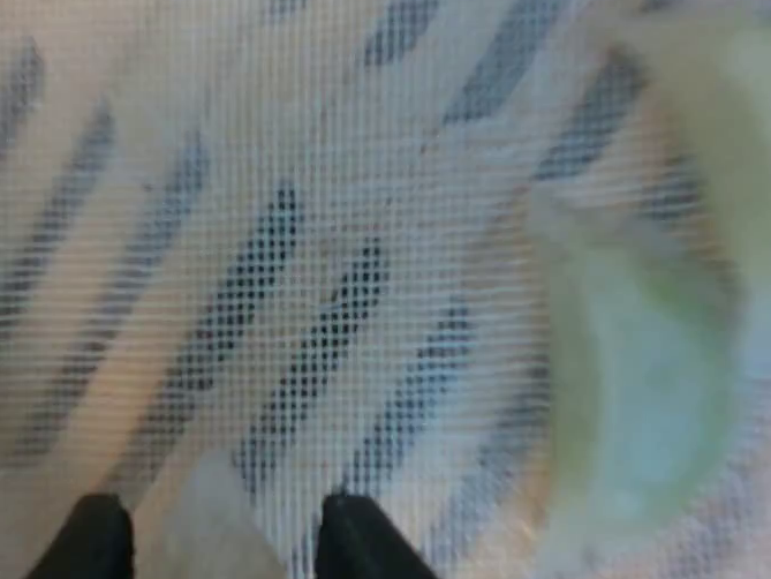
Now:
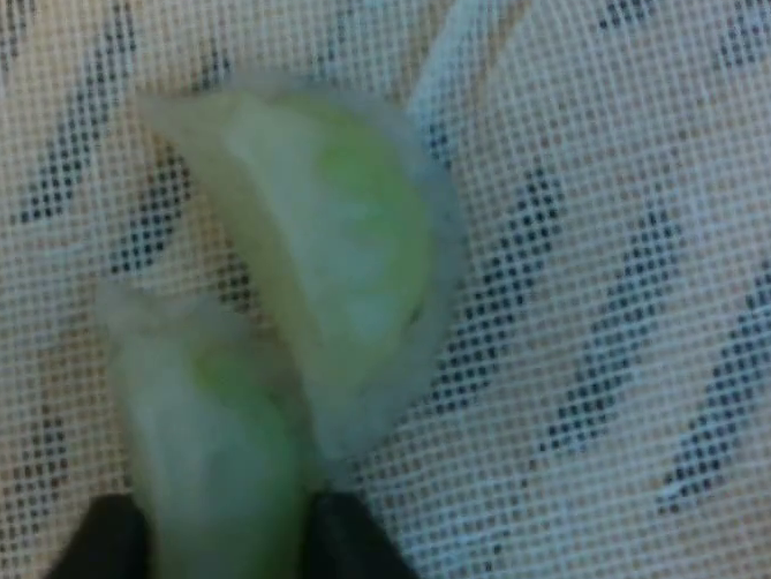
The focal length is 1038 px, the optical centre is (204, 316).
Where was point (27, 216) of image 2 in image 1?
[468, 115]
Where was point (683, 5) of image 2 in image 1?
out of view
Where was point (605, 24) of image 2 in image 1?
out of view
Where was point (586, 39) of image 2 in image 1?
out of view
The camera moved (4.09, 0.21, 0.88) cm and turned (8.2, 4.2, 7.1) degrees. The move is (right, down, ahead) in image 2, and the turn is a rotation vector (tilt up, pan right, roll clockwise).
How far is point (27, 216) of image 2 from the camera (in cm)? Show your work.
Match in image 1: (468, 115)
Lens distortion: small
With the camera's turn undone = (468, 115) rotated by (-8.2, -4.2, -7.1) degrees = (367, 242)
Parallax in x = 367 - 27 = 340 px
Pixels from centre = 367 - 204 = 163 px
Depth = (focal length * move right - pixels from centre * move ahead) / parallax = (1038 * 4.09 - 163 * 0.88) / 340 = (4245.42 - 143.44) / 340 = 4101.98 / 340 = 12.1 cm
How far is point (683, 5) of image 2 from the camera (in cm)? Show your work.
Match in image 1: out of view, so can't triangulate
Depth: about 11.8 cm
